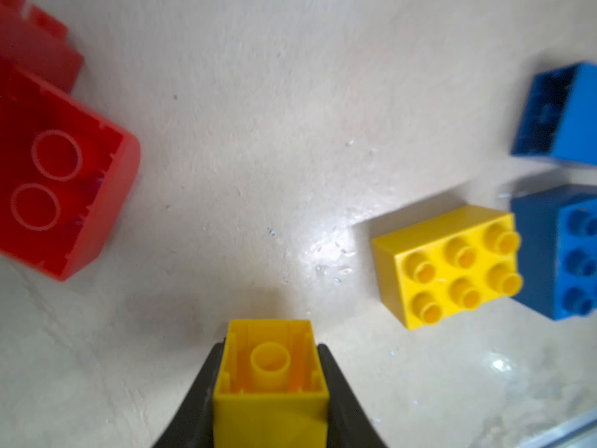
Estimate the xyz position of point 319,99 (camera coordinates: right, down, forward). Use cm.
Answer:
(0.8, -4.4, 9.5)

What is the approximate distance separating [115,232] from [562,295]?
18.0cm

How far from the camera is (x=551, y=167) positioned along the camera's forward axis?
122mm

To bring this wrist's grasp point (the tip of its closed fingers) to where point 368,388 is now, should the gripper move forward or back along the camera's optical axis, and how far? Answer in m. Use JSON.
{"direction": "forward", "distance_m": 0.036}

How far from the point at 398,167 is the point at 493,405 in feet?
0.45

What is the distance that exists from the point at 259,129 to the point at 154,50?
4.3cm

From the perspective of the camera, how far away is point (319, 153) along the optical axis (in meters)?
0.10

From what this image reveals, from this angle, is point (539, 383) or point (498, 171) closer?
point (498, 171)

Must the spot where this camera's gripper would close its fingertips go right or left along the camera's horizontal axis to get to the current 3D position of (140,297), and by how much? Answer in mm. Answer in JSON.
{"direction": "left", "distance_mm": 56}

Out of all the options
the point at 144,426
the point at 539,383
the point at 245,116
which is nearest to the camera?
the point at 245,116

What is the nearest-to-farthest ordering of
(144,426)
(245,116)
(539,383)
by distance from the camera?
(245,116)
(144,426)
(539,383)

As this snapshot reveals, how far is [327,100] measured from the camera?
9.6 cm

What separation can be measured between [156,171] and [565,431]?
10.03 inches

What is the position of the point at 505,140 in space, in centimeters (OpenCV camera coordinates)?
(8.7, -3.3, 11.5)

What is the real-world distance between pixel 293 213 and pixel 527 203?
9.8 cm

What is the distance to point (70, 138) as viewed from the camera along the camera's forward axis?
0.206ft

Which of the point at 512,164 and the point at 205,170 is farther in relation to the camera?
the point at 512,164

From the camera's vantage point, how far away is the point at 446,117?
10.7cm

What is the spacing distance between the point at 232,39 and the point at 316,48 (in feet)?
0.10

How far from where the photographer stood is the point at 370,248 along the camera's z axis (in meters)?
0.11

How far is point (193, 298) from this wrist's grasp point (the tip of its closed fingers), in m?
0.04

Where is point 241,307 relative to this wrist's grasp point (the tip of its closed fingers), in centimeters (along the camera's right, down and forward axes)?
(-1.5, -1.5, 1.4)

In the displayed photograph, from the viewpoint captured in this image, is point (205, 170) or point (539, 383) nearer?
point (205, 170)

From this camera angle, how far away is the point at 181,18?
3.17 inches

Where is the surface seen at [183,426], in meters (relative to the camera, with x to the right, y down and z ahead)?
(-0.028, 0.045, 0.059)

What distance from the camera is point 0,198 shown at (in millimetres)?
64

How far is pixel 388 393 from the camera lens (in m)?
0.13
